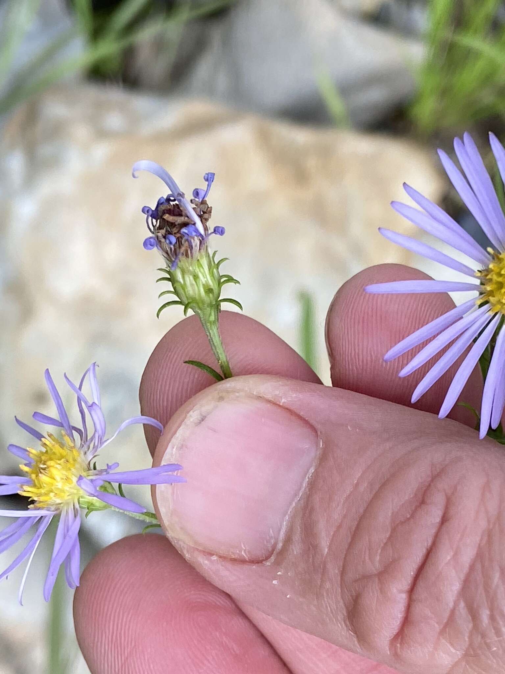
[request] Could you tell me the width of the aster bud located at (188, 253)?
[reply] About 8 millimetres across.
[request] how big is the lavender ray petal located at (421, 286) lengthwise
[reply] About 12 millimetres, I think.
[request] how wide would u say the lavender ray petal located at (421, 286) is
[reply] Probably around 1 millimetre.
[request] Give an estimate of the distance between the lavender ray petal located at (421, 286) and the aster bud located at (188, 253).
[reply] Looks like 25 millimetres.
